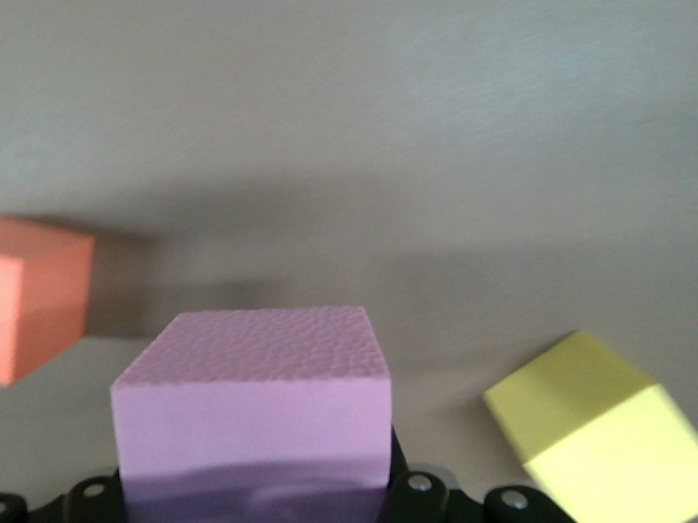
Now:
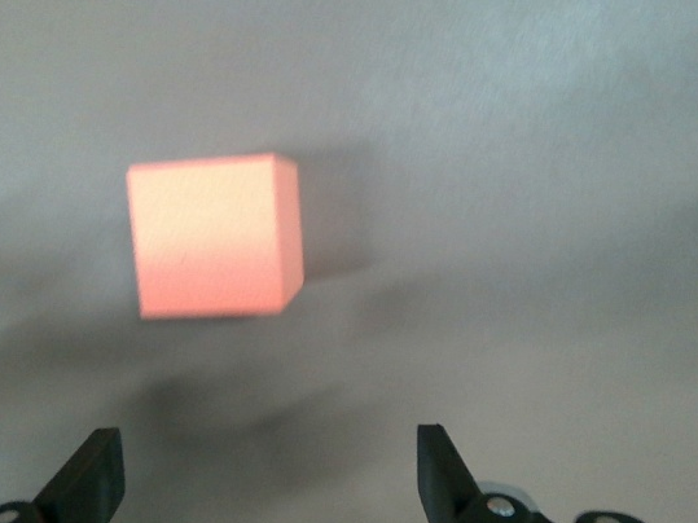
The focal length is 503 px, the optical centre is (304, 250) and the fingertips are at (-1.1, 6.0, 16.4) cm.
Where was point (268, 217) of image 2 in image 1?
[9, 308]
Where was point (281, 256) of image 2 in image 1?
[19, 339]
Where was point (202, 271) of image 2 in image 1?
out of view
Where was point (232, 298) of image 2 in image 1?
out of view
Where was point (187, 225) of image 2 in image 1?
out of view
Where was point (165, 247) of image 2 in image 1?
out of view
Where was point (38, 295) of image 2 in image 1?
out of view
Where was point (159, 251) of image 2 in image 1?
out of view
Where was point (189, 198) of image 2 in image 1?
out of view
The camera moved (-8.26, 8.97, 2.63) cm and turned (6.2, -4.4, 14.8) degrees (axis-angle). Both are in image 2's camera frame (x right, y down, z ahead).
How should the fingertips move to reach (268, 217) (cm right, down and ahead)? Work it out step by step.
In image 1: (9, 308)
Lens distortion: small
Corrected for the turn = (9, 308) rotated by (-6.2, 4.4, -14.8) degrees = (82, 428)
Shift in y = 428 - 217 = 211 px
Pixels from centre = 428 - 250 = 178 px
Depth = (focal length * move down - pixels from centre * move ahead) / shift = (503 * 8.97 - 178 * 2.63) / 211 = (4511.91 - 468.14) / 211 = 4043.77 / 211 = 19.2 cm
Right of the camera = (x - centre x) * depth / focal length = (268 - 304) * 19.2 / 503 = -1.4 cm
Down from the camera = (y - centre y) * depth / focal length = (217 - 250) * 19.2 / 503 = -1.3 cm
From the fingertips = (right, down, depth) - fingertips = (-1.4, -1.3, 19.2) - (-1.1, 6.0, 16.4) = (-0.3, -7.3, 2.8) cm
Is that point where the fingertips would close? no
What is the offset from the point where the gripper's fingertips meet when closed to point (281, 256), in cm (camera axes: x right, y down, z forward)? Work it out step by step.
In image 1: (19, 339)
Lens distortion: small
Corrected for the turn = (19, 339) rotated by (-6.2, 4.4, -14.8) degrees = (98, 457)
Shift in y = 457 - 256 = 201 px
Pixels from centre = 457 - 250 = 207 px
Depth = (focal length * move down - pixels from centre * move ahead) / shift = (503 * 8.97 - 207 * 2.63) / 201 = (4511.91 - 544.41) / 201 = 3967.5 / 201 = 19.7 cm
Right of the camera = (x - centre x) * depth / focal length = (281 - 304) * 19.7 / 503 = -0.9 cm
Down from the camera = (y - centre y) * depth / focal length = (256 - 250) * 19.7 / 503 = 0.2 cm
From the fingertips = (right, down, depth) - fingertips = (-0.9, 0.2, 19.7) - (-1.1, 6.0, 16.4) = (0.2, -5.8, 3.3) cm
Is that point where the fingertips would close? no
